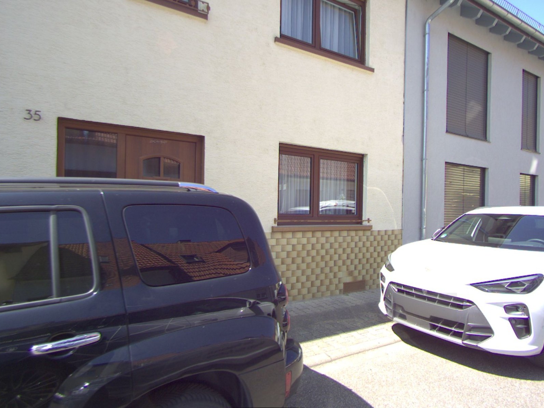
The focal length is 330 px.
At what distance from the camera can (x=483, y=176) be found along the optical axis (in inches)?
345

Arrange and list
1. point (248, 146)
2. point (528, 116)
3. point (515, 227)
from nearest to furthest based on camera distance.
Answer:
point (248, 146) → point (515, 227) → point (528, 116)

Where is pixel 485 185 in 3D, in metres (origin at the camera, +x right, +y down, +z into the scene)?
(5.55, -0.47, 8.73)

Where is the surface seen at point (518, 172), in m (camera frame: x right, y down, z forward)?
(7.23, -0.89, 9.87)

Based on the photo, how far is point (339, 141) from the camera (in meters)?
6.01

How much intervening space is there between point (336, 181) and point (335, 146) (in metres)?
0.95

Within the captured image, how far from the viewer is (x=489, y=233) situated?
5.33m

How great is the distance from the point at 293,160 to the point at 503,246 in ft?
11.4

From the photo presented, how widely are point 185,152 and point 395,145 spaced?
431 cm

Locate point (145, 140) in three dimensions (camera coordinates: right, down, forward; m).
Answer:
(-1.67, -0.80, 4.42)

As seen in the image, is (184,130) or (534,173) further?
(534,173)

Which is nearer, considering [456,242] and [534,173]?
[456,242]

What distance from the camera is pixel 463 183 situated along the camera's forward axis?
824 cm

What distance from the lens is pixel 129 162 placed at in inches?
170

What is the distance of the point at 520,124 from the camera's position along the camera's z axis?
9991 millimetres

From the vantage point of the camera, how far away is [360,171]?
20.9 ft

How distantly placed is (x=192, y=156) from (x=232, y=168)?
1.94 ft

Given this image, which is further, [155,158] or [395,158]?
[395,158]

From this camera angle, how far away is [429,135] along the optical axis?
7377 millimetres

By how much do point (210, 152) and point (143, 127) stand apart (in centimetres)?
93

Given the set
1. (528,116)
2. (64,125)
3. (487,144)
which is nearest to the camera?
(64,125)

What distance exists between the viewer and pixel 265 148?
521cm

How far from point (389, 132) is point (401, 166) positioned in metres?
0.73
